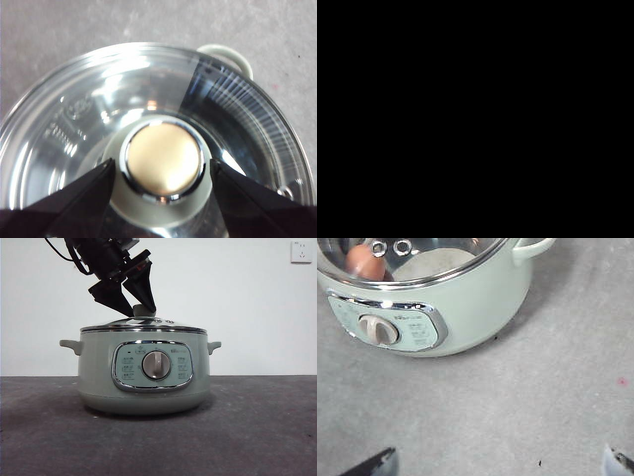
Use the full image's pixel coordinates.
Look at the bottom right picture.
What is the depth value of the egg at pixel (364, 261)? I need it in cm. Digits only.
44.6
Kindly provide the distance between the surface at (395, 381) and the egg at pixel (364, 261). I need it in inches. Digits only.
5.4
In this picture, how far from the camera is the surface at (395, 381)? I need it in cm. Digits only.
46.0
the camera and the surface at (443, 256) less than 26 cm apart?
no
